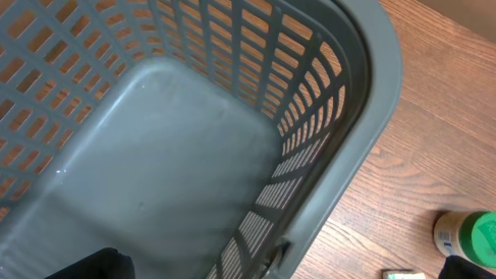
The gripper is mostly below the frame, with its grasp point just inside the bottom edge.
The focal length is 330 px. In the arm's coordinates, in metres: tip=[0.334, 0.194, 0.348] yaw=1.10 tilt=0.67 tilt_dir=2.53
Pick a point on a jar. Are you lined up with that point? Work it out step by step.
Jar: at (480, 237)
Where the gripper would land if it went straight down: (262, 246)
Error right in the picture ≈ 0.265 m
Error up in the picture ≈ -0.003 m
Picture right, in the arm's axes = (cos(yaw), sin(yaw)) = (cos(1.10), sin(1.10)) = (0.454, 0.891)
Picture up, in the arm's axes = (-sin(yaw), cos(yaw)) = (-0.891, 0.454)
Move = error right × picture right + error up × picture up = 0.265 × (0.454, 0.891) + (-0.003) × (-0.891, 0.454) = (0.123, 0.235) m
New position = tip + move = (0.334, 0.194) + (0.123, 0.235) = (0.457, 0.429) m
Distance to move = √(0.123² + 0.235²) = 0.265 m
Lined up (within 0.02 m)? 0.265 ≥ 0.02, so no
